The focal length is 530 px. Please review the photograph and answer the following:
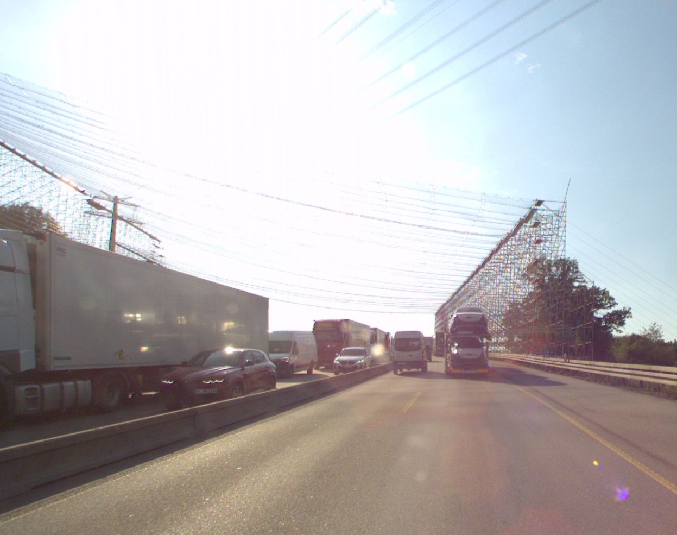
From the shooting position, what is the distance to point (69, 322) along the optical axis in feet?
44.0

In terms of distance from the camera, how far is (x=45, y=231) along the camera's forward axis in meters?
13.1

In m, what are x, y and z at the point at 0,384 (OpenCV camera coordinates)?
(-6.30, 2.34, 11.82)

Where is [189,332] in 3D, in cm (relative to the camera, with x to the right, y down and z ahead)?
(-460, 216, 1864)

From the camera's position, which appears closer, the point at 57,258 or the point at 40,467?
the point at 40,467

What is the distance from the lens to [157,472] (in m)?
7.21

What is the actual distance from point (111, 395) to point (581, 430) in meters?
11.9

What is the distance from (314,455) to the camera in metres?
7.51

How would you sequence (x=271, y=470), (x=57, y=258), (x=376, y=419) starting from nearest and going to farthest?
(x=271, y=470) < (x=376, y=419) < (x=57, y=258)

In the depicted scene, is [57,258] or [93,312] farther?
[93,312]

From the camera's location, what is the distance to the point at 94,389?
14188 mm

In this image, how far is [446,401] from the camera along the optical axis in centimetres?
1464

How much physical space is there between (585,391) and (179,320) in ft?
43.5

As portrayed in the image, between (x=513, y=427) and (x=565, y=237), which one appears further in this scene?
(x=565, y=237)

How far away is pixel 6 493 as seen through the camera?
6258 millimetres

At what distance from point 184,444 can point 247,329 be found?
46.7 feet

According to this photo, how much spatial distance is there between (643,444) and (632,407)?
5.23 meters

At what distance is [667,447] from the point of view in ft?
21.4

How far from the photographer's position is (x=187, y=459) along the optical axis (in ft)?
25.6

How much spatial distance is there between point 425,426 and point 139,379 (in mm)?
9559

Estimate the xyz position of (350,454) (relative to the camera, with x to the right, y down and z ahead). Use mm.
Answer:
(198, 2626, 7453)

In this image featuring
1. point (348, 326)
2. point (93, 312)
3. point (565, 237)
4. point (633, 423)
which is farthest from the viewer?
point (565, 237)

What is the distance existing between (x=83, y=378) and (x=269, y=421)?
5.20m
